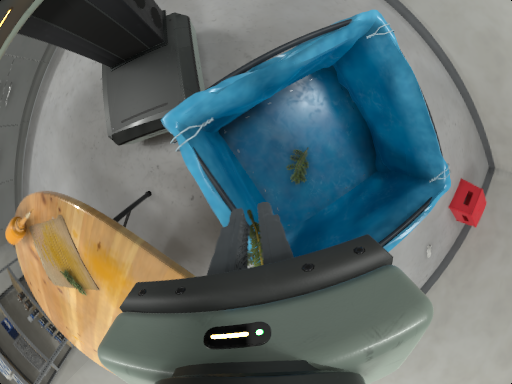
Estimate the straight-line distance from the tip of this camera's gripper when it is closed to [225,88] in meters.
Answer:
0.204

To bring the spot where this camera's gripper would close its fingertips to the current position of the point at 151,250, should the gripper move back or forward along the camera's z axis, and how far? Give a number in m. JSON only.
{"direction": "forward", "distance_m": 0.106}

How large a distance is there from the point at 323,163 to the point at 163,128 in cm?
67.7

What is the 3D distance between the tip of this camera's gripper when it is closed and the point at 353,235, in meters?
0.363

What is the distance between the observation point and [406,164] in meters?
0.411

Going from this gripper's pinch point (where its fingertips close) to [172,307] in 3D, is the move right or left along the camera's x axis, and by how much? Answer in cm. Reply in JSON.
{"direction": "left", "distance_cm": 2.7}

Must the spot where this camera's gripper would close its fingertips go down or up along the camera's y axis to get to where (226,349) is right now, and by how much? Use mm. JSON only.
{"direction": "down", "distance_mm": 17}

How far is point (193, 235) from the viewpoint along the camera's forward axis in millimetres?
1098

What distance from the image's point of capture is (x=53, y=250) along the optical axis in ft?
0.941

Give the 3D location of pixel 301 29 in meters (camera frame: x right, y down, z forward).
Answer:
(0.257, -0.919, 0.795)

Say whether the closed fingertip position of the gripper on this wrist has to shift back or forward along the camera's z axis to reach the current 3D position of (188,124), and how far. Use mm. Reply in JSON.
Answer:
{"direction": "forward", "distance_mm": 101}

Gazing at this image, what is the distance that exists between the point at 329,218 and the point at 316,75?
438 mm

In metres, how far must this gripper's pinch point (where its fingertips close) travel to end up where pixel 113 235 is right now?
0.275

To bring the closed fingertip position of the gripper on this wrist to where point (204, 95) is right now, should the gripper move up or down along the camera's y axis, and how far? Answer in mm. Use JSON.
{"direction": "up", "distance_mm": 170}

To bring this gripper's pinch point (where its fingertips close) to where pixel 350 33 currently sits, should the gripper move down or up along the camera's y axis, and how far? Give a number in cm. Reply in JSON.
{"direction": "up", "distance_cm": 32.5}

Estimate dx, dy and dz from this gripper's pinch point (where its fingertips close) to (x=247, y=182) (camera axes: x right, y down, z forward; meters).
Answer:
(-0.021, -0.051, 0.359)

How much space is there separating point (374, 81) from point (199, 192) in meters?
0.944

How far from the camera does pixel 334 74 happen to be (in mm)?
481

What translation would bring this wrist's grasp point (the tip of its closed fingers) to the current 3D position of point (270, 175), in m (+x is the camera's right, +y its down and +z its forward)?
(0.046, -0.072, 0.378)

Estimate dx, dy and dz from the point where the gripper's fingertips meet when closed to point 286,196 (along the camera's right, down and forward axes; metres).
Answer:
(0.096, -0.010, 0.395)
